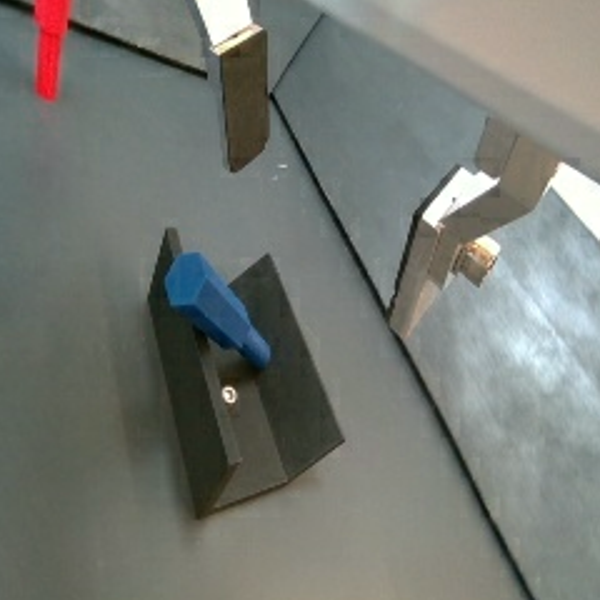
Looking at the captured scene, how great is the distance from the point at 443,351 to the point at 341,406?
125 mm

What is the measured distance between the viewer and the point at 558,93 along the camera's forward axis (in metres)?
0.06

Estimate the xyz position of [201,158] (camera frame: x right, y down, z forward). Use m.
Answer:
(-0.099, -0.106, 0.389)

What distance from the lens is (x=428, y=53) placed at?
73 millimetres

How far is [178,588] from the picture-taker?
0.19m

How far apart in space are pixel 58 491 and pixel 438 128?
44.9 cm

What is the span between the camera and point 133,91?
392 millimetres

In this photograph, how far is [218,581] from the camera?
0.20 m

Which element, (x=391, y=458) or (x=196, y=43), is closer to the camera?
(x=391, y=458)

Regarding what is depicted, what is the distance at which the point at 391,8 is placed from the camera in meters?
0.07

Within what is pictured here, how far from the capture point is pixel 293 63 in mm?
558

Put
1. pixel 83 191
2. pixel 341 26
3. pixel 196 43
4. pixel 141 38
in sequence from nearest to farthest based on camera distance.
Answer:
pixel 83 191, pixel 141 38, pixel 196 43, pixel 341 26

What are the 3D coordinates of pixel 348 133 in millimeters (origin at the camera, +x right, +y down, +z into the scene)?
(61, -156, 490)

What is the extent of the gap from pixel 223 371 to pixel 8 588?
5.25 inches

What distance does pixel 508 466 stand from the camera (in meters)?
0.33

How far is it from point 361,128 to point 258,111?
14.24 inches

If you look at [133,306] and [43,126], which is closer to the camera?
[133,306]

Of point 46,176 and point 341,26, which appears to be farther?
point 341,26

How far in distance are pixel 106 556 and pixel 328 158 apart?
15.62 inches

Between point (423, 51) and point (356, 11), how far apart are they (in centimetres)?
1.6

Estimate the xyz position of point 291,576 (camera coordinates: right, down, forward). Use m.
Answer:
(-0.005, 0.115, 0.216)

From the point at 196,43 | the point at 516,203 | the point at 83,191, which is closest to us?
the point at 516,203

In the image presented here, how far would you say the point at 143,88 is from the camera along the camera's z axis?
15.84 inches
